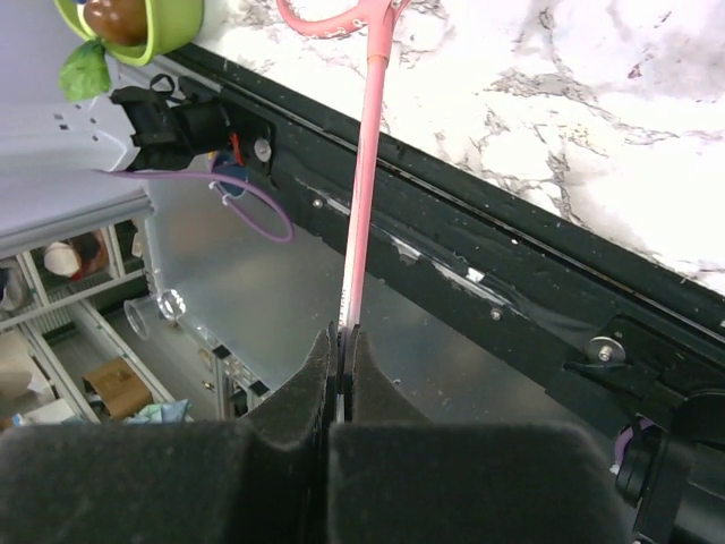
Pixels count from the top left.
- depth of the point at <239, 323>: 799 mm
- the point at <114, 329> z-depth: 2537 mm
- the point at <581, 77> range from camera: 296 mm
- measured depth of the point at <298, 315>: 653 mm
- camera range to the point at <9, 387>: 2197 mm
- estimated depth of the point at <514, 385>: 436 mm
